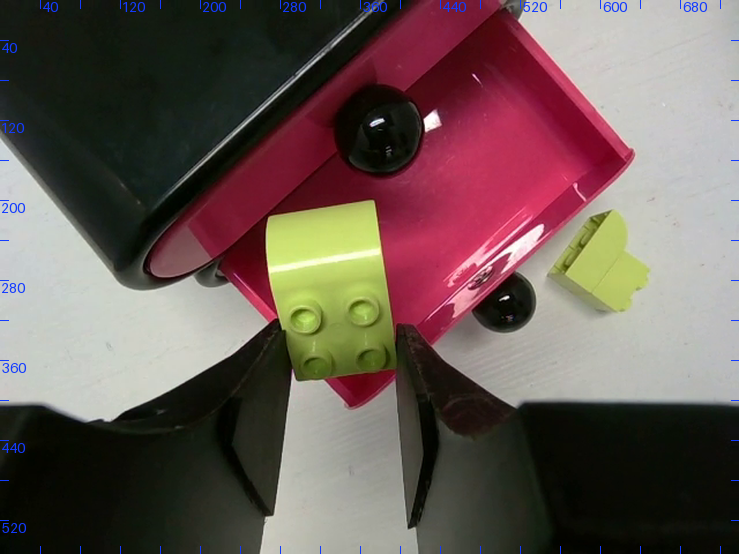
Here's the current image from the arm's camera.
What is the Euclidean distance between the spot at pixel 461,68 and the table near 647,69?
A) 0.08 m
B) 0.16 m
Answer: B
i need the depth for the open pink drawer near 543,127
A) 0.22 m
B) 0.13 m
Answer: A
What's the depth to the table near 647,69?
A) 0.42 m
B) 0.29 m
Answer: B
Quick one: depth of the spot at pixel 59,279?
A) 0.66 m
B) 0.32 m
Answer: B
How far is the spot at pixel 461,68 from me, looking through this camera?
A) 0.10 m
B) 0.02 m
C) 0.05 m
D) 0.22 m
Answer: D
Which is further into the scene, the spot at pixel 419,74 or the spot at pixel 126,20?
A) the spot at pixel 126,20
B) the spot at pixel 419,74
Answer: B
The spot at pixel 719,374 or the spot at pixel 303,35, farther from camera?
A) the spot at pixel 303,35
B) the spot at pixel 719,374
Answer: B
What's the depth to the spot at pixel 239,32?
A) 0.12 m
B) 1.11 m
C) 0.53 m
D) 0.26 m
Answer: A
